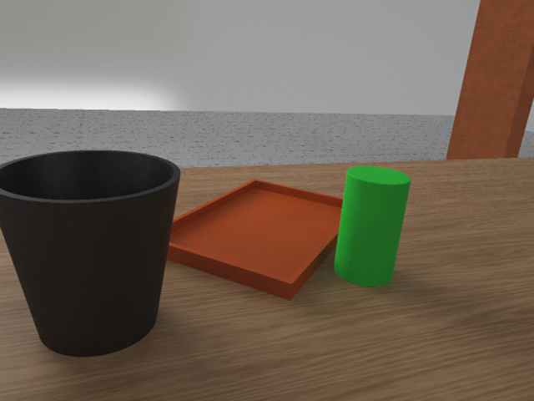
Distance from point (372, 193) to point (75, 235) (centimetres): 15.8 cm
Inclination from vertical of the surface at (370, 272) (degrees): 0°
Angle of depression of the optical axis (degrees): 20°
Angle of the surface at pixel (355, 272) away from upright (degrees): 0°
